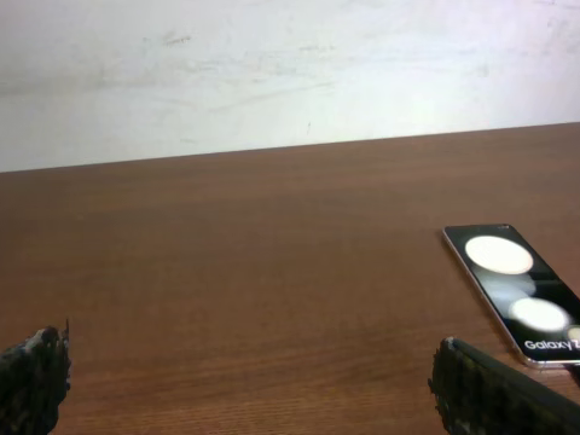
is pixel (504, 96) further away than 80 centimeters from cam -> nope
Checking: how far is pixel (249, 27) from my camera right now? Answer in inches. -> roughly 20.8 inches
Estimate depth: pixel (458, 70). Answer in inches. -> roughly 23.9 inches
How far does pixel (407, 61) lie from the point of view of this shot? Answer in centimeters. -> roughly 58.8 centimeters
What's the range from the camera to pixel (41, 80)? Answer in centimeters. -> roughly 51.9 centimeters
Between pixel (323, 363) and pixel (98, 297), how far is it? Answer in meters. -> roughly 0.215 meters
